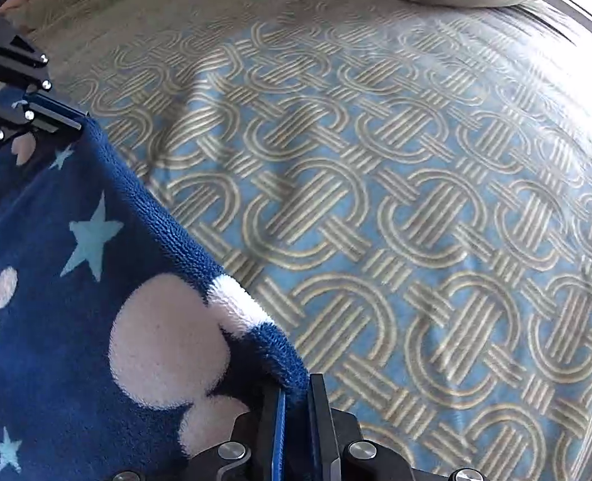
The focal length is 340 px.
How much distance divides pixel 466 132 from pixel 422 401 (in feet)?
0.627

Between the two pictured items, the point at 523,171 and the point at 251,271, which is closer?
the point at 251,271

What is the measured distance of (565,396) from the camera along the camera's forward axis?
5.27 inches

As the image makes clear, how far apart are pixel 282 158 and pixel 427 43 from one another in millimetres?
227

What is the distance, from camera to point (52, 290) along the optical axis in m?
0.149

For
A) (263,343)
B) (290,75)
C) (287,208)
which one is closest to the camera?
(263,343)

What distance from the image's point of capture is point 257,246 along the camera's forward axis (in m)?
0.175

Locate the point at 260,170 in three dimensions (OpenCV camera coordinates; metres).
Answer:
(-0.021, -0.042, 0.201)

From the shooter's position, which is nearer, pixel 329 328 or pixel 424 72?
pixel 329 328

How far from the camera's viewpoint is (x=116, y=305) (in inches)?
5.61

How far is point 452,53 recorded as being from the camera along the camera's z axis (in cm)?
28.6

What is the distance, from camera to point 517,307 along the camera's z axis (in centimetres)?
16.0

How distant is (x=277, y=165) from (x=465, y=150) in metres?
0.130

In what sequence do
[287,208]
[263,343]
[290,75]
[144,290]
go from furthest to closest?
[290,75] → [287,208] → [144,290] → [263,343]

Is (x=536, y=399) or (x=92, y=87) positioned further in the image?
(x=92, y=87)

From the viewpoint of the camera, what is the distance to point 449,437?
129 millimetres

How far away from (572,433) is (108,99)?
40.4cm

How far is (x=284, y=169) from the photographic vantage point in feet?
0.659

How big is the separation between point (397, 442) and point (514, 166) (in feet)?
0.670

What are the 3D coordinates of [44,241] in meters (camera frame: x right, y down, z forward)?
(-0.148, -0.006, 0.164)

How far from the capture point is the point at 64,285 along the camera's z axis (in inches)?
5.91

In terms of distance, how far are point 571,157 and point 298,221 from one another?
0.837 feet

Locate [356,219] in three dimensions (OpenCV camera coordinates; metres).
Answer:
(0.032, -0.012, 0.184)
